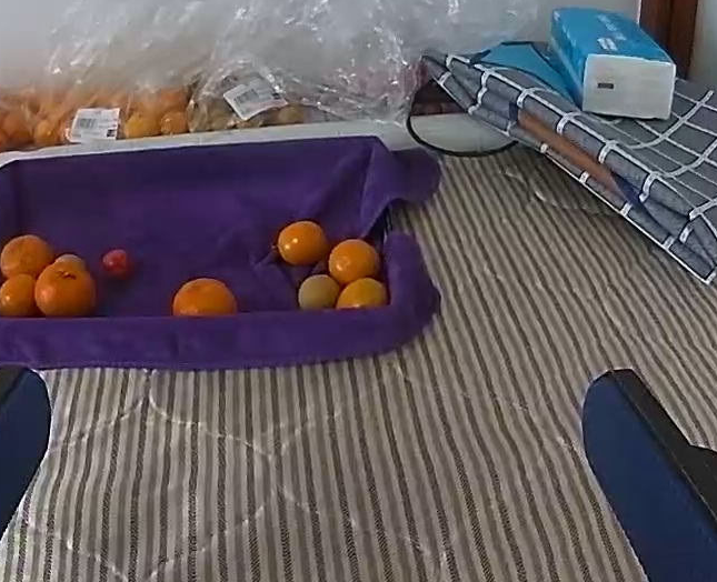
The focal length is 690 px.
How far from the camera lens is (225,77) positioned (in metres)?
0.611

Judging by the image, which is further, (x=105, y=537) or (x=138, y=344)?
(x=138, y=344)

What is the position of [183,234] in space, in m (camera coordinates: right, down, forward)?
(-0.133, -0.041, 0.511)

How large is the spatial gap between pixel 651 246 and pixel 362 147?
0.244m

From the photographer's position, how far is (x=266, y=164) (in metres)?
0.556

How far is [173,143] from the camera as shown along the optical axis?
56.5 cm

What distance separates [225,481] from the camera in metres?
0.363

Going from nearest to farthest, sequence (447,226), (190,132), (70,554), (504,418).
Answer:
(70,554), (504,418), (447,226), (190,132)

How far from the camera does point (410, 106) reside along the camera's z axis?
0.559 metres

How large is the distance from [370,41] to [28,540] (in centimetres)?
47.2

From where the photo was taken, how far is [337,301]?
0.431 m

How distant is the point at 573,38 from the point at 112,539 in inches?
21.81

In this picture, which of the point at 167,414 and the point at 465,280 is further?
the point at 465,280

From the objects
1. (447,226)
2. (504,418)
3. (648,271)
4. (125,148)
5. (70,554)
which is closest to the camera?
(70,554)

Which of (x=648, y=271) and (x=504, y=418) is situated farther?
(x=648, y=271)

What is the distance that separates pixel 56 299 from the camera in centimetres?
42.7

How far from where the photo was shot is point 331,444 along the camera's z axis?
38.1 cm

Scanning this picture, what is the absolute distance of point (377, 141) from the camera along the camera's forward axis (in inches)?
21.68

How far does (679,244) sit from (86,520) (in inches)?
16.96

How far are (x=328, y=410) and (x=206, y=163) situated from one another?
0.259 meters

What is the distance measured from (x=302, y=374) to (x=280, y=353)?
19mm

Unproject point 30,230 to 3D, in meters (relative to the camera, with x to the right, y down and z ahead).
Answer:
(-0.272, -0.044, 0.524)

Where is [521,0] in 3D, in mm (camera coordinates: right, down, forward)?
(152, -258, 569)
